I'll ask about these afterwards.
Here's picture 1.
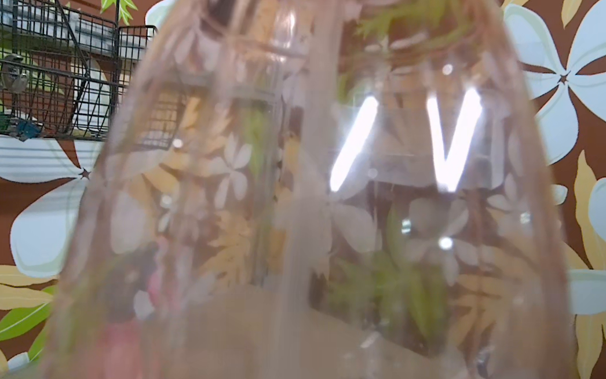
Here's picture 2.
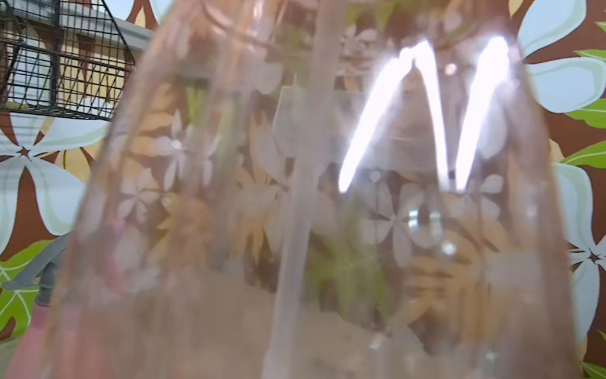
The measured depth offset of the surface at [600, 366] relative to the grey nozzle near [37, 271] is 29.1cm.
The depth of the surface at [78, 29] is 50.7cm.
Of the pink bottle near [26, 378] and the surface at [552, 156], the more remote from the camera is the surface at [552, 156].
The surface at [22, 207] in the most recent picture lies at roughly 50.4cm from the camera.
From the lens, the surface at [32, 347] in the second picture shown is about 26.9cm away.
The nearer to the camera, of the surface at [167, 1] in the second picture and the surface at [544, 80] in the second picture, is the surface at [544, 80] in the second picture.
